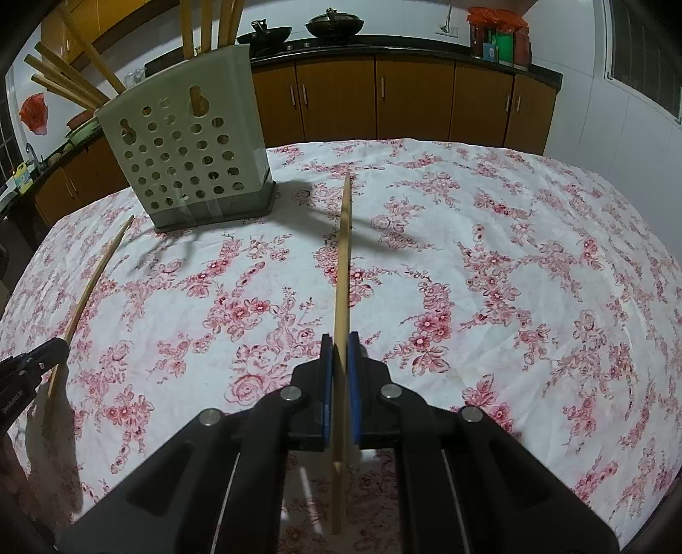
[request] depth from camera for the surface at (x=309, y=388)
[reply] 82 mm
[request] What's the range from the camera to the surface at (x=304, y=319)?
[reply] 144 mm
[request] Estimate depth: the surface at (x=533, y=328).
[reply] 125 mm
